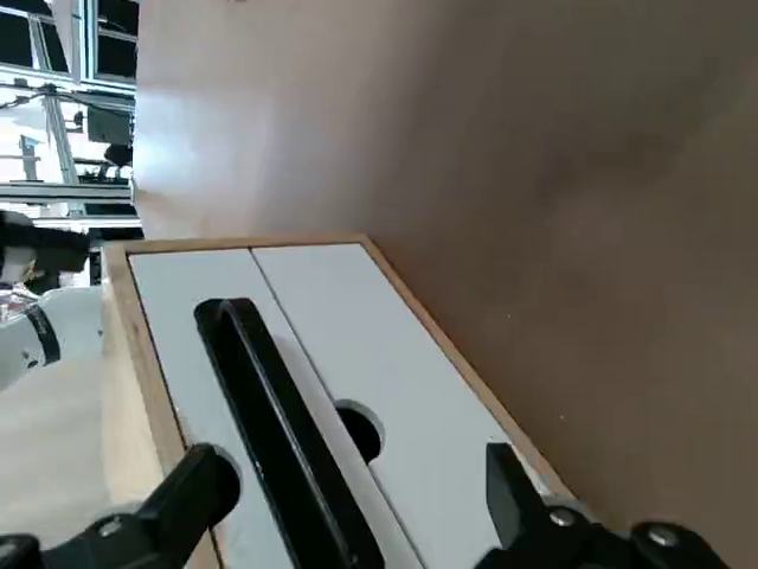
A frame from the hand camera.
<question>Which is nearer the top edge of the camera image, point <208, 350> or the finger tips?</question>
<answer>Point <208, 350></answer>
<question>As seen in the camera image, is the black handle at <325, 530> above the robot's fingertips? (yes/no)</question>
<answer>No</answer>
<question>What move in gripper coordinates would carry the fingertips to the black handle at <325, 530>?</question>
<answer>Left by 0.014 meters, down by 0.046 meters, forward by 0.023 meters</answer>
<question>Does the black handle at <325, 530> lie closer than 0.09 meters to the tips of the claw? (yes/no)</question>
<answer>Yes</answer>
